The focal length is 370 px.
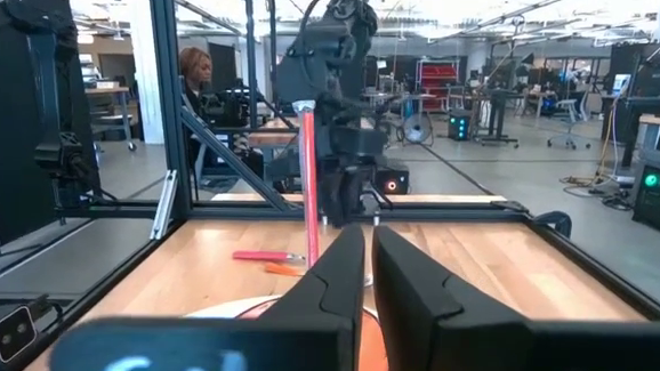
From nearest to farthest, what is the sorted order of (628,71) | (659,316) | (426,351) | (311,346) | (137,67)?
(311,346), (426,351), (659,316), (628,71), (137,67)

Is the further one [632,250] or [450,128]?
[450,128]

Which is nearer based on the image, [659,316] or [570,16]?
[659,316]

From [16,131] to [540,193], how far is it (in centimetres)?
425.8

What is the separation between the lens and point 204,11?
161.03 inches

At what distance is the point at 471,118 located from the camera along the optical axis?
15.309ft

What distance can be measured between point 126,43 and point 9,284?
331.4cm

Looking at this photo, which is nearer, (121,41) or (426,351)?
(426,351)

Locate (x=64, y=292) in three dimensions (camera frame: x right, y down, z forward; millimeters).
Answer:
(-1415, 572, 1951)

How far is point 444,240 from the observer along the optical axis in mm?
684

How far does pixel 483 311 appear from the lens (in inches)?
2.38

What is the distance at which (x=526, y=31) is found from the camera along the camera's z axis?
4515 millimetres

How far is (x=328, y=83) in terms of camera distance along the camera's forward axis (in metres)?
0.443

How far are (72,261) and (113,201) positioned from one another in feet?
6.141

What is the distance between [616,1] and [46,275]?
5.985 m

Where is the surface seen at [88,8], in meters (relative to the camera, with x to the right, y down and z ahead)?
(-2.697, -1.976, 4.092)

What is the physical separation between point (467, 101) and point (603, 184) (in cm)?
179.6

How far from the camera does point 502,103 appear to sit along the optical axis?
15.187 feet

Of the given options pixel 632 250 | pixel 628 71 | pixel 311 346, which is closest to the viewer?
pixel 311 346

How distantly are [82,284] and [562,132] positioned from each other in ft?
17.304

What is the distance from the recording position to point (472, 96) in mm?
4624

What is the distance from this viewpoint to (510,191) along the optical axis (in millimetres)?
3606

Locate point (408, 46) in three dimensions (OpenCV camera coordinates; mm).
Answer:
(963, -1714, 4534)
